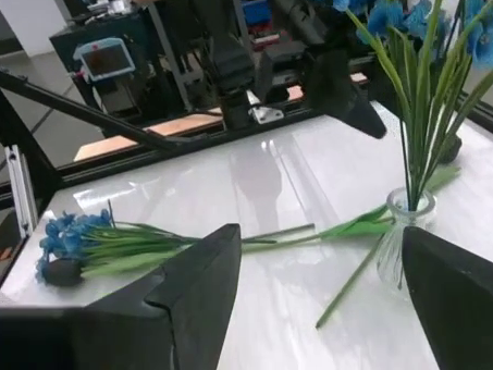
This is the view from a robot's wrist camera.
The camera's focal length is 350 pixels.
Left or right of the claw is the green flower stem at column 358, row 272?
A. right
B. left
A
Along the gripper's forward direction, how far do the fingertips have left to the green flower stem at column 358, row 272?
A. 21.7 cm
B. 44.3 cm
A
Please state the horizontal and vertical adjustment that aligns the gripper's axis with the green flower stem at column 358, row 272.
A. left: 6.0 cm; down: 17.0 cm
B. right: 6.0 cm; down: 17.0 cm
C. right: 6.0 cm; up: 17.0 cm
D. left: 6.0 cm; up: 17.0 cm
B
